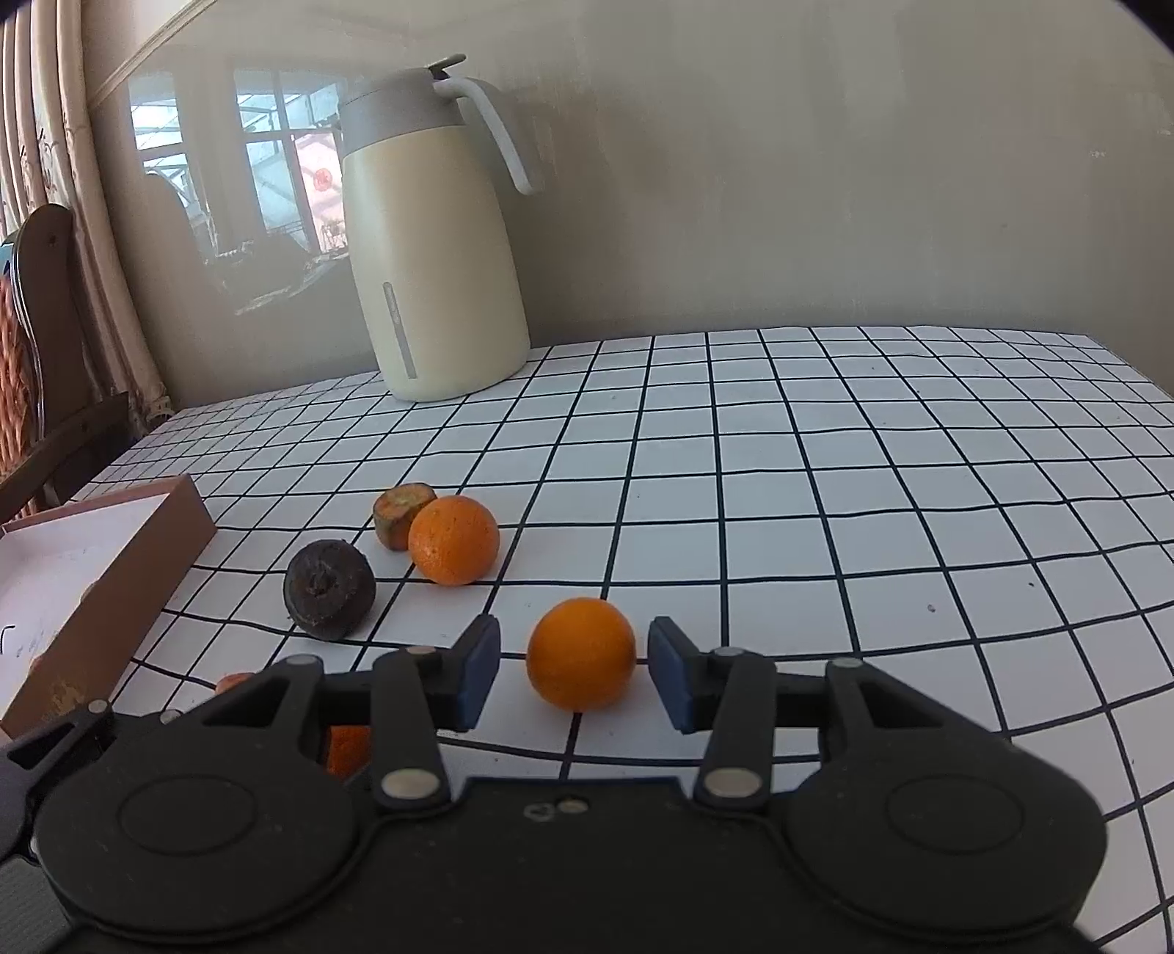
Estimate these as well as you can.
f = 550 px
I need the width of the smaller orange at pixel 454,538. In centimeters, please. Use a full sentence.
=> To fit around the smaller orange at pixel 454,538, the fingers should spread 3.9 cm.
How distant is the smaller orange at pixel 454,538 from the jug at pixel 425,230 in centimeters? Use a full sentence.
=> The estimated distance from the smaller orange at pixel 454,538 to the jug at pixel 425,230 is 26.4 cm.
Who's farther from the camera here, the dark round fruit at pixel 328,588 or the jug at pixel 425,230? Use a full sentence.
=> Ranking the dark round fruit at pixel 328,588 and the jug at pixel 425,230 by depth, the farther comes out as the jug.
